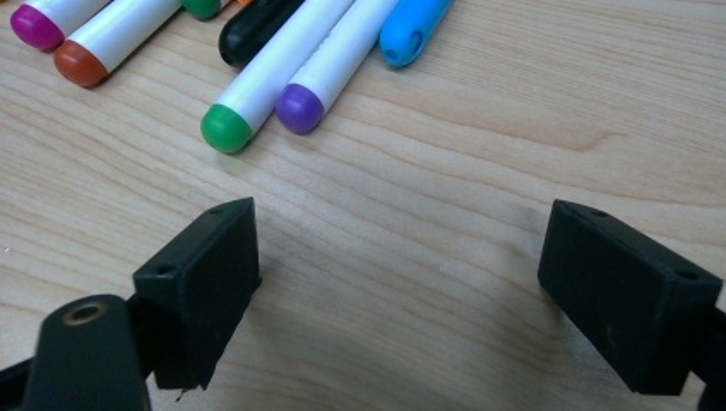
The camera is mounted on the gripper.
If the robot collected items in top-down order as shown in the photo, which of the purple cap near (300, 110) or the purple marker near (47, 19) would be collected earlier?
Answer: the purple marker
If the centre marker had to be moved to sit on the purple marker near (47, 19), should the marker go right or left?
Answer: left
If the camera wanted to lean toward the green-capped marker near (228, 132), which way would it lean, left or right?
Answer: left
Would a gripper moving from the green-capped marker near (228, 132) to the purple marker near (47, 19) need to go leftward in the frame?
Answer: yes
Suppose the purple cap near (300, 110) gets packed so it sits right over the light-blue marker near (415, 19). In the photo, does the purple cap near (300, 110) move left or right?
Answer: right
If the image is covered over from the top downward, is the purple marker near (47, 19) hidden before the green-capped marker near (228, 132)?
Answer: yes
